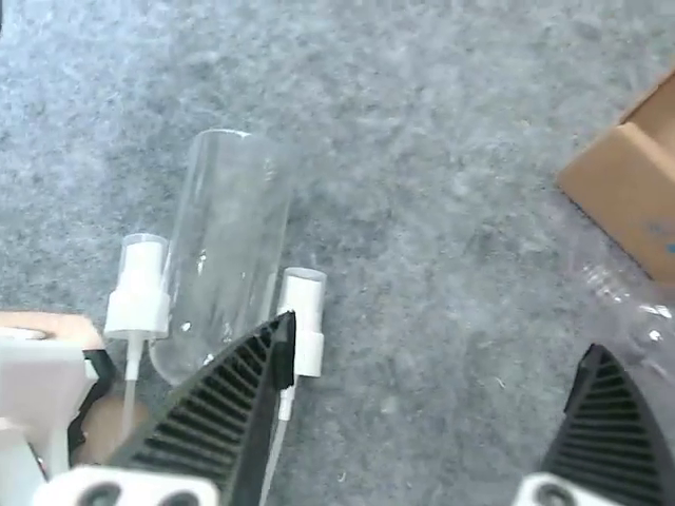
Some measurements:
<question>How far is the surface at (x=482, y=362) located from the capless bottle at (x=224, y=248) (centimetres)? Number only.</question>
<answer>12.2</answer>
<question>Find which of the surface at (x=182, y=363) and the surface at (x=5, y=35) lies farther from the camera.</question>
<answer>surface at (x=5, y=35)</answer>
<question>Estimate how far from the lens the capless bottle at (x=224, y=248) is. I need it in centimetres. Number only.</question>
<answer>21.5</answer>
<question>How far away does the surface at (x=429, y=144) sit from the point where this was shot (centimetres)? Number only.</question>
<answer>22.3</answer>
